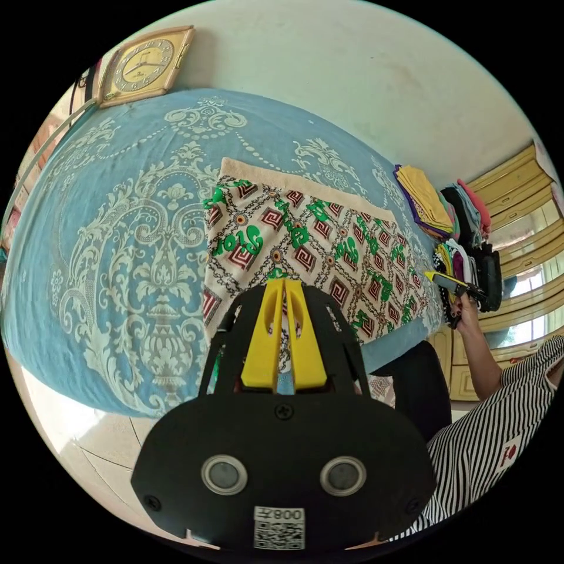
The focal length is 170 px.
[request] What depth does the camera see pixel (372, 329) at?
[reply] 394 millimetres
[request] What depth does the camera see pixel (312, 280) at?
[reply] 360 millimetres
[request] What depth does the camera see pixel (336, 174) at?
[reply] 541 millimetres
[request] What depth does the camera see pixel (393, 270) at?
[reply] 509 millimetres
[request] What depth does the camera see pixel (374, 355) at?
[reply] 389 millimetres
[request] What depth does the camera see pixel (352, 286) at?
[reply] 403 millimetres
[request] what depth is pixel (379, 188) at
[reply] 679 millimetres
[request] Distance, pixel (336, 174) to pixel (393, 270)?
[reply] 427 millimetres
